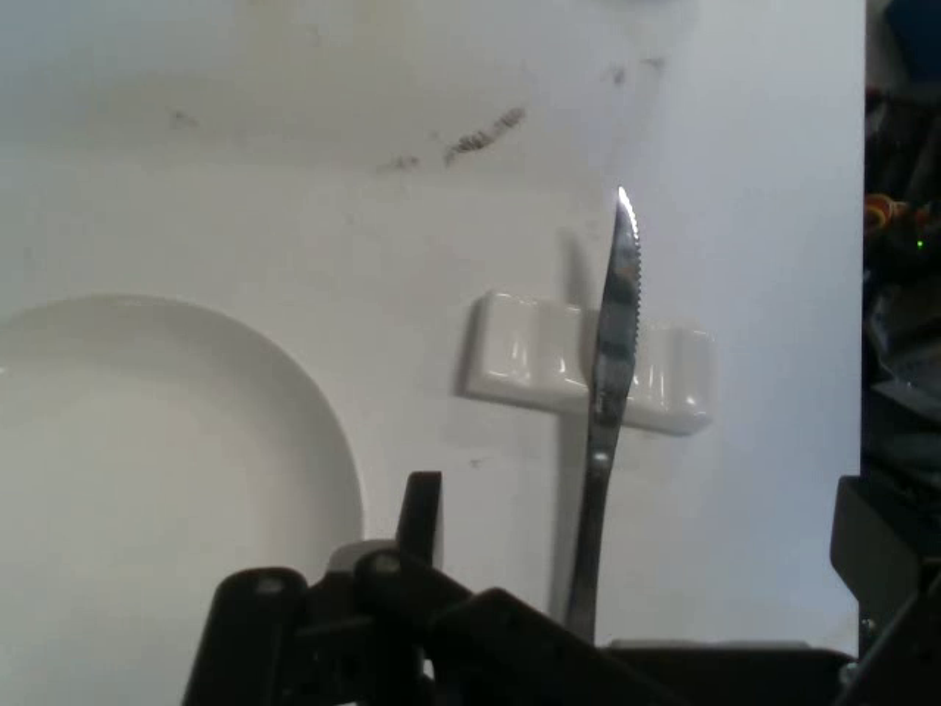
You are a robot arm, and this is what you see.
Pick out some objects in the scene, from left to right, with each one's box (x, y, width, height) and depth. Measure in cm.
- white plate: [0, 297, 362, 409]; 34.2 cm
- white ceramic cutlery rest: [466, 291, 250, 144]; 36.2 cm
- silver knife: [565, 187, 76, 456]; 35.9 cm

